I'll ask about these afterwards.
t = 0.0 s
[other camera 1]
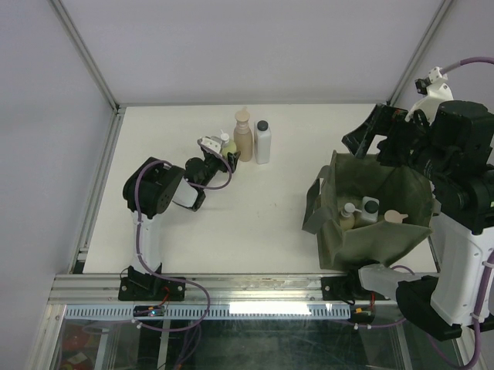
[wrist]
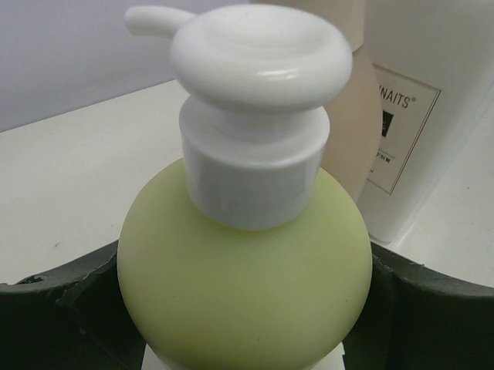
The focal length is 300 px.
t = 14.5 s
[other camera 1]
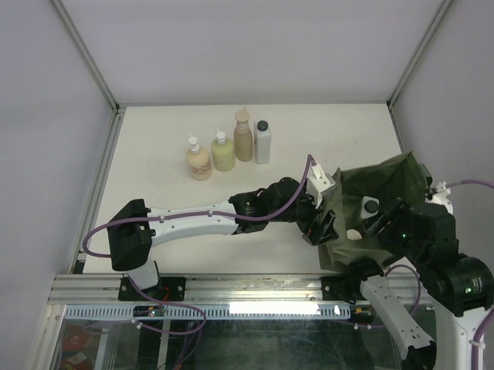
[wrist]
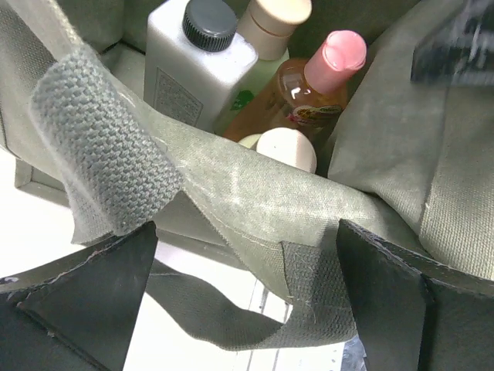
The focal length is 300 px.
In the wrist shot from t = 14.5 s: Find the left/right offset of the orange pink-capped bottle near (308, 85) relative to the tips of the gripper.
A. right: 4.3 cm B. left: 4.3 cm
A
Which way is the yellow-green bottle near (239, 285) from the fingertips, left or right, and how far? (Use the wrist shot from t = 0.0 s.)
left: 0.1 cm
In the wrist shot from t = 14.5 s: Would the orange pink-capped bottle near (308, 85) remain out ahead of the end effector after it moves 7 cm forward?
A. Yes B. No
A
